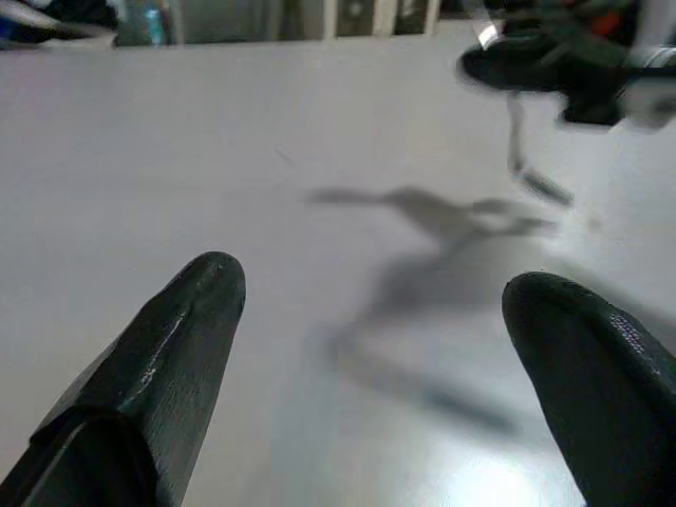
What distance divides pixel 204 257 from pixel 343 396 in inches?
3.47

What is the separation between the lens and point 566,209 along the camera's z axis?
0.29 metres

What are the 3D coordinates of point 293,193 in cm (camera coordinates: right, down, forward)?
(-3.2, -3.9, 28.1)

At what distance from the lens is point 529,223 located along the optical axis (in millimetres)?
272

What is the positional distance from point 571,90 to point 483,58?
56 millimetres

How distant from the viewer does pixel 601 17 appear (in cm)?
20.3

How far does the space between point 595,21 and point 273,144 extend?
22.9 cm

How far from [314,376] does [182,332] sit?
0.10 meters

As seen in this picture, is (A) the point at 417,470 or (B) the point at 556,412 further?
(A) the point at 417,470

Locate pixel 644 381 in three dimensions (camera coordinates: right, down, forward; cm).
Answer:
(4.3, 1.8, 6.1)

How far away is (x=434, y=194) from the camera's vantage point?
0.29 meters

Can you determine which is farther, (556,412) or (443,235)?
(443,235)

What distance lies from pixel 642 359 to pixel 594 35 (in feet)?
0.66

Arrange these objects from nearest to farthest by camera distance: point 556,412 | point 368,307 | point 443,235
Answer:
point 556,412
point 368,307
point 443,235

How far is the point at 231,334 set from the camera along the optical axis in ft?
0.31

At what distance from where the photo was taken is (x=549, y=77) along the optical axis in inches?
9.01

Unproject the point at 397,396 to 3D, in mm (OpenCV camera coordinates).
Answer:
(20, 53, 158)

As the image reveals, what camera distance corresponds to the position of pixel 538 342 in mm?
88

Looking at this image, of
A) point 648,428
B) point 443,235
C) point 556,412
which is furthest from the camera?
point 443,235

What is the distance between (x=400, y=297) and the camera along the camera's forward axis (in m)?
0.20

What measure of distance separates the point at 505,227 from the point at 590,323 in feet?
0.67

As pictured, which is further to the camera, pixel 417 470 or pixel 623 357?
pixel 417 470

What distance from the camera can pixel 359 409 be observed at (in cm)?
15.2
